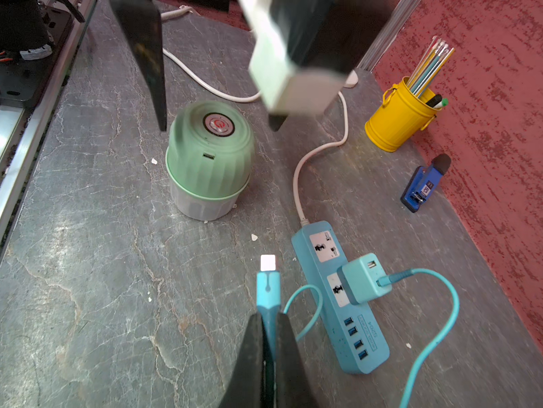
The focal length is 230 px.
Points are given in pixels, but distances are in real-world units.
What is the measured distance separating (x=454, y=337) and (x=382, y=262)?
0.447ft

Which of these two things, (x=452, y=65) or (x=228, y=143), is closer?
(x=228, y=143)

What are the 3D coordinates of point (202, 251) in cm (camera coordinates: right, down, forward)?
(-8.0, 5.1, 26.4)

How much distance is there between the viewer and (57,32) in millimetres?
326

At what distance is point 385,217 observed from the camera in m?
0.408

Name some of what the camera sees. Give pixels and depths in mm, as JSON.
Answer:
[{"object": "teal adapter", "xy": [363, 279], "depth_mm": 241}, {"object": "power strip", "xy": [337, 328], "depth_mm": 254}, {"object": "mint-green cordless meat grinder", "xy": [210, 166], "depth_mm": 200}]

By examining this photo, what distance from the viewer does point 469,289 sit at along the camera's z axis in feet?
1.295

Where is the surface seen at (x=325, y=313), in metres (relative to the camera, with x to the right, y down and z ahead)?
(0.063, 0.120, 0.270)

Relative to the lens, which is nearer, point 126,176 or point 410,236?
point 126,176

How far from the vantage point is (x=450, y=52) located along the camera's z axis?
0.417 metres

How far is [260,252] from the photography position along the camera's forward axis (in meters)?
0.289

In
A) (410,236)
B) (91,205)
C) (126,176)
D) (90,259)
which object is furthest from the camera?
(410,236)

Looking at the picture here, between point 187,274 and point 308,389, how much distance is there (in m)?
0.211

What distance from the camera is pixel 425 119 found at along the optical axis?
1.471 feet

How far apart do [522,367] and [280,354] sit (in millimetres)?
511

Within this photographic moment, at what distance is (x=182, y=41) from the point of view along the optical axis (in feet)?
1.447

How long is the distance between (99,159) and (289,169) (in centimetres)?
26.0

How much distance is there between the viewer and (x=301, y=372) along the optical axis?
0.067 m
